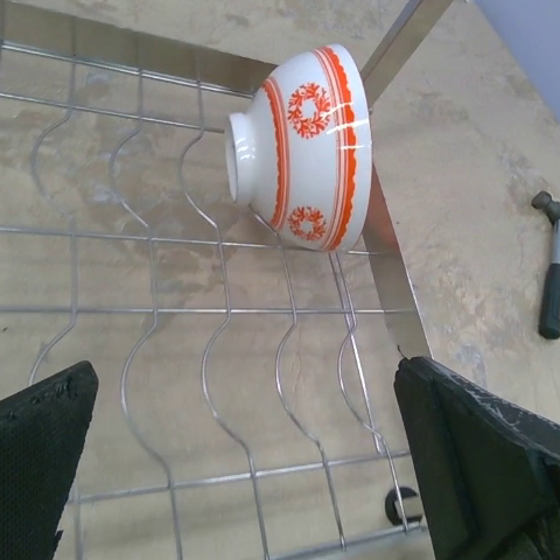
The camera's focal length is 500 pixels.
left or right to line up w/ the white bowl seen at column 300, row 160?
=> right
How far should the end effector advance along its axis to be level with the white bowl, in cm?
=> 12.2
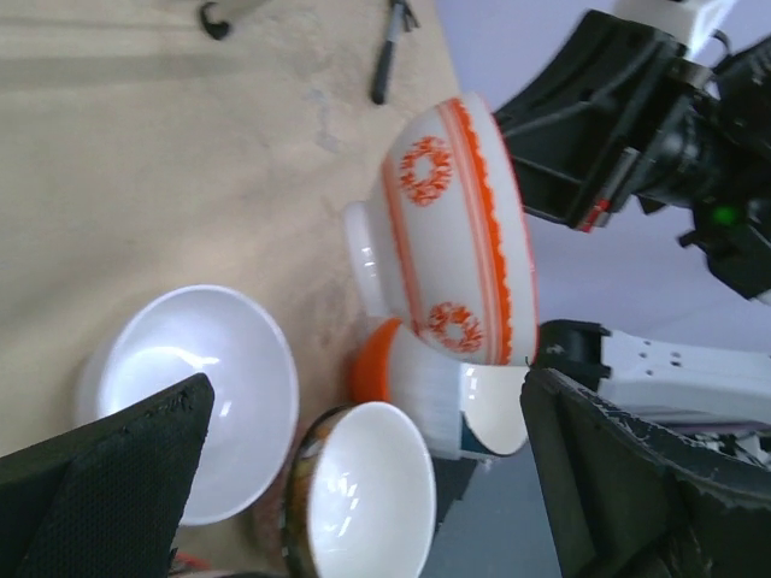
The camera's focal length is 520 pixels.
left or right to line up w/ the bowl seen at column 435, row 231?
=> right
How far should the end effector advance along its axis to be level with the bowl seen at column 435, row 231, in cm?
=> 5.1
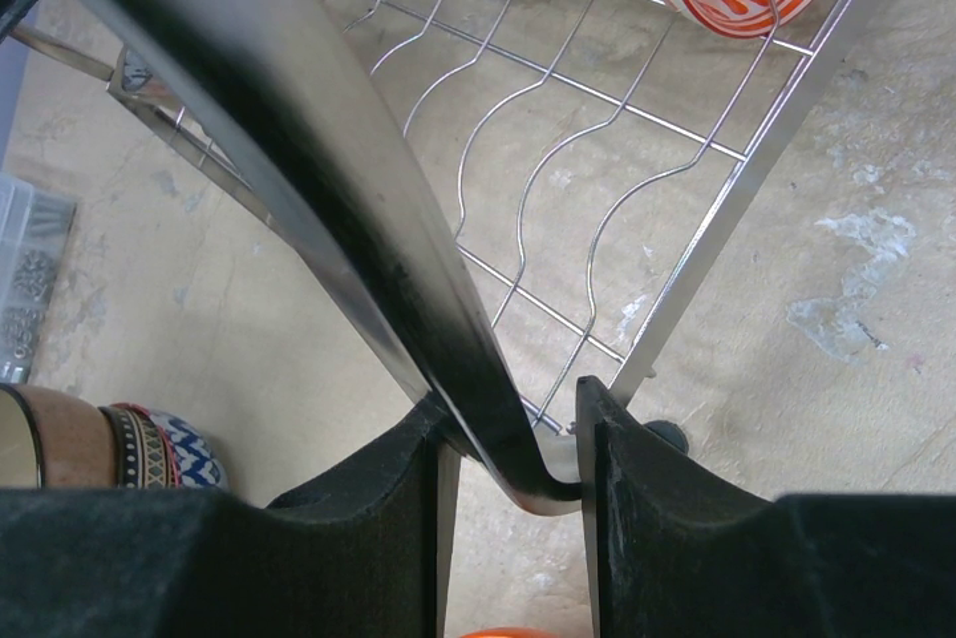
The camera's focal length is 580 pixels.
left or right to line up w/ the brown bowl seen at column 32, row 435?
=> left
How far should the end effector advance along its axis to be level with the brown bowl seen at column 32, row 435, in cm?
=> 4.5
